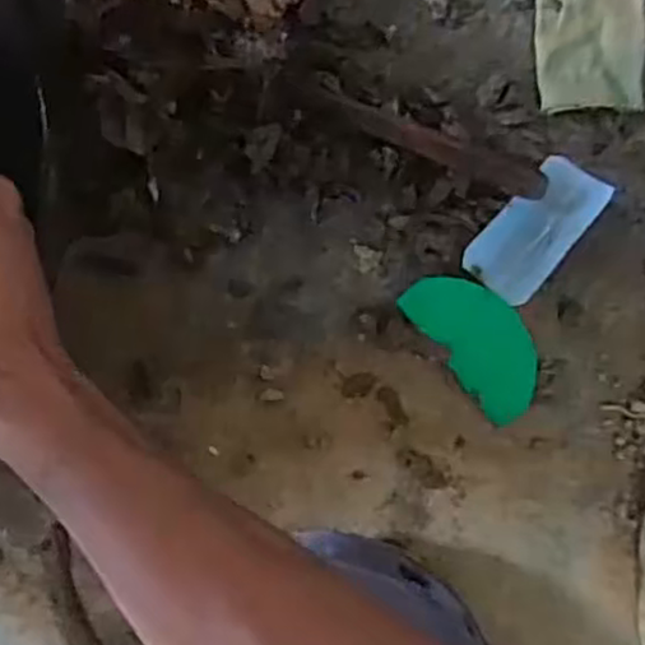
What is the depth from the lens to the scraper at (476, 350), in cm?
46.0
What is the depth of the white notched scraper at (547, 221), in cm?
45.1
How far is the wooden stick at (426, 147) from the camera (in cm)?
46.1
